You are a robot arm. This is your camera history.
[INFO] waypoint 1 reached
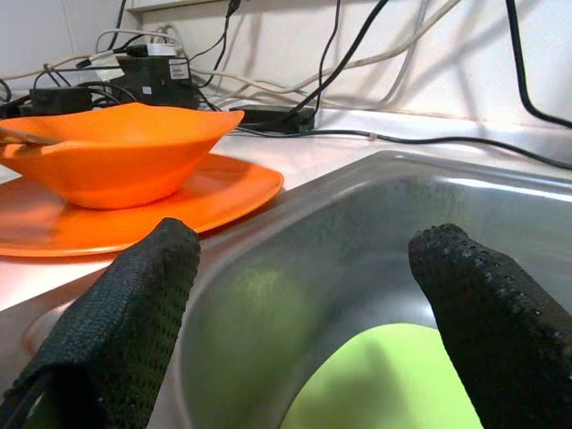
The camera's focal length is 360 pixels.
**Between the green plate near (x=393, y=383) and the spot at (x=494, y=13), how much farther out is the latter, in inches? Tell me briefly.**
Roughly 4.1 inches.

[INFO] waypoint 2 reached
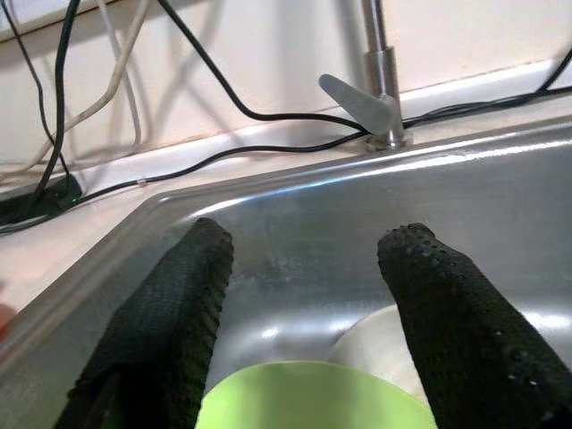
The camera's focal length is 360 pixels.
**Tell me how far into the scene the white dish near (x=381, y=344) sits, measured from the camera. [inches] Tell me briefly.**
Around 10.7 inches.

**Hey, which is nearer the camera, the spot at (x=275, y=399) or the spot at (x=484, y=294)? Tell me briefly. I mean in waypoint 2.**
The spot at (x=484, y=294), I think.

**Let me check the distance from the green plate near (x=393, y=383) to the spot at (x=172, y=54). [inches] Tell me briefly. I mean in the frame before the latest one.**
Roughly 25.2 inches.

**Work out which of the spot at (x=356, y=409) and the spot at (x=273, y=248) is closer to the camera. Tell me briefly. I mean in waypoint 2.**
The spot at (x=356, y=409), by the look of it.

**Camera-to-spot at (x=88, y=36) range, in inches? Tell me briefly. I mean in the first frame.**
I'd say 29.3 inches.

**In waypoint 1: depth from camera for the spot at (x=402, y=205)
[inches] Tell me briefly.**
I'd say 14.6 inches.

